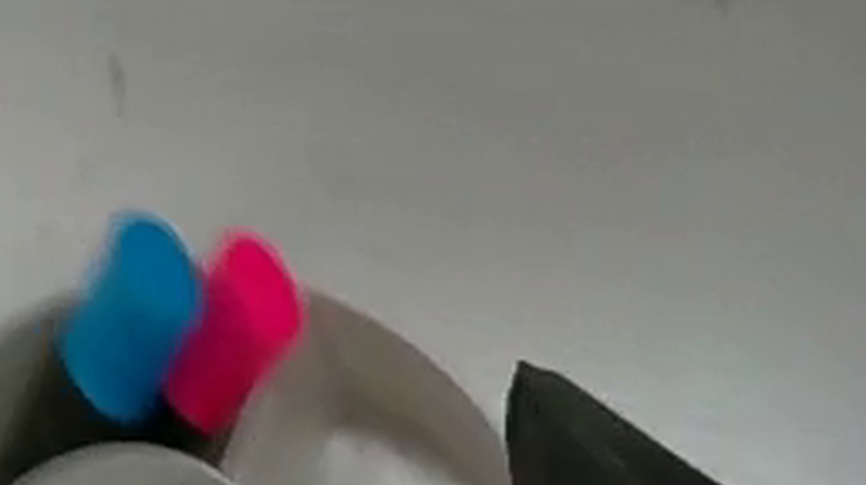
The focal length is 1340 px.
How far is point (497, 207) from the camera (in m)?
0.366
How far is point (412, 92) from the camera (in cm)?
38.4
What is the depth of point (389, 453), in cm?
34.0
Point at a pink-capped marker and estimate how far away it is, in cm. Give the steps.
Pixel: (244, 328)
Opposite edges: (190, 333), (275, 366)
Size in pixels = √((275 - 190)² + (366 - 333)²) = 91 px
True size ≈ 1.7 cm
Depth = focal length · true size / size in pixels = 1340 · 1.7 / 91 = 25.0 cm
